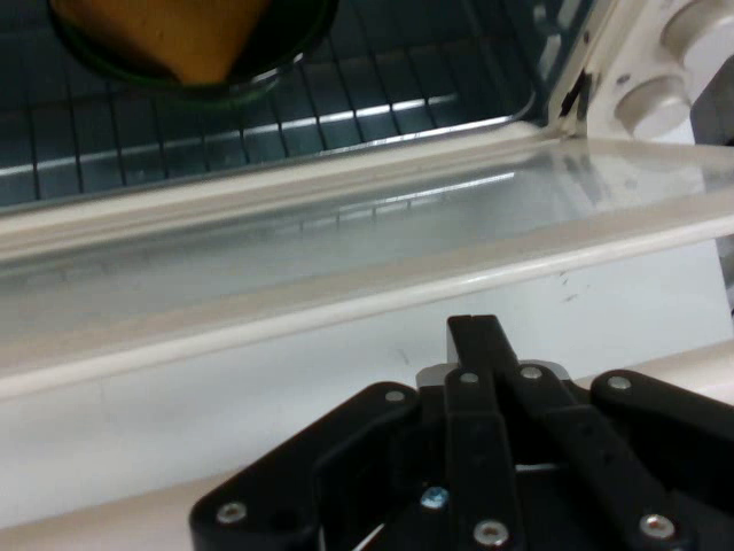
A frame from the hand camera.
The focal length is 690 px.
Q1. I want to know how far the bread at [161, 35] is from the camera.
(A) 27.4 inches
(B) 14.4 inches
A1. B

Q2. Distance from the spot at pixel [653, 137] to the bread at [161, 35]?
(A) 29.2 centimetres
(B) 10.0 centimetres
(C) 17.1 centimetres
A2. A

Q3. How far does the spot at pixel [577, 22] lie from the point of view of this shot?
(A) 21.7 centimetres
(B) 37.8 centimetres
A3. B

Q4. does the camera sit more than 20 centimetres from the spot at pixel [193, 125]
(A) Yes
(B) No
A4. A

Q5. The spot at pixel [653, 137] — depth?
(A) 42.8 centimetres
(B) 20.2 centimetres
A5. A

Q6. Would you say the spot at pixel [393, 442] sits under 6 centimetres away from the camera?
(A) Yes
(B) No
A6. B

